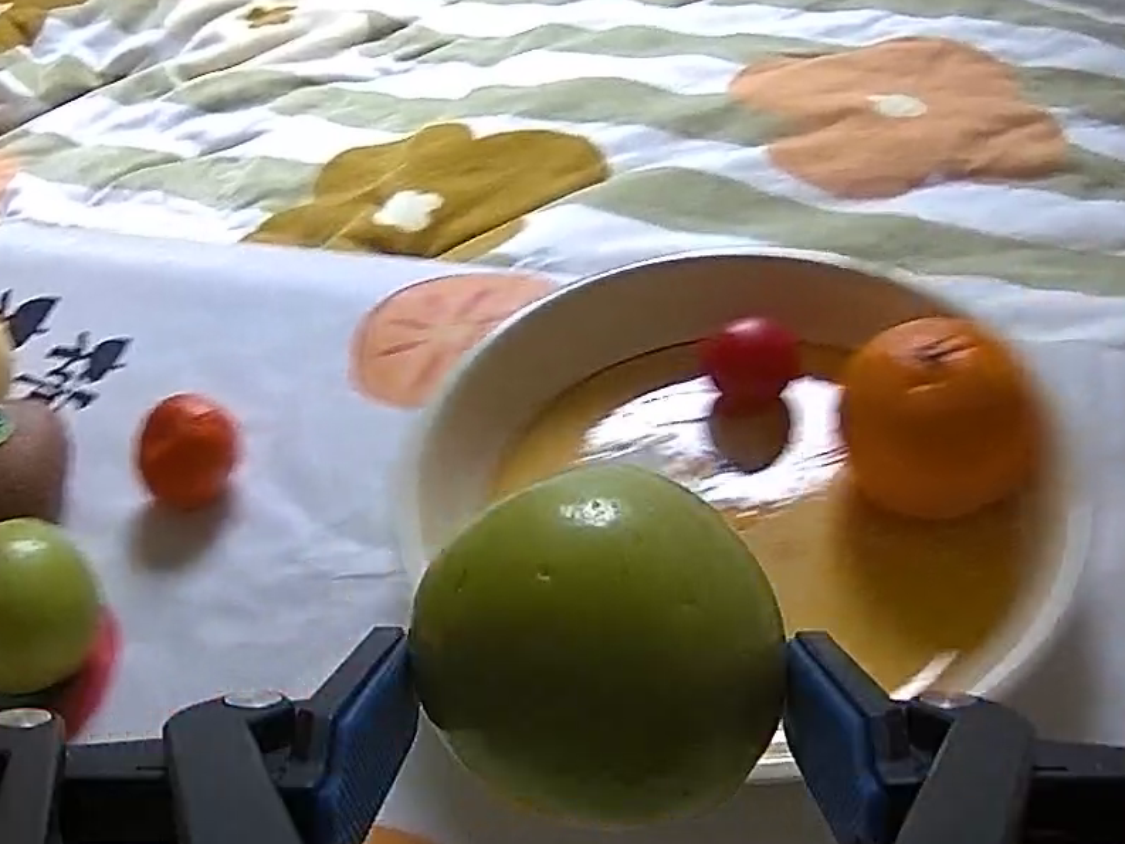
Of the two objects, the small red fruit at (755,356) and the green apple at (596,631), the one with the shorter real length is the small red fruit.
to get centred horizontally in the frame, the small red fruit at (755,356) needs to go left.
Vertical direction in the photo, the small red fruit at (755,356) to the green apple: down.
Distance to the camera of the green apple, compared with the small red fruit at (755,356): closer.
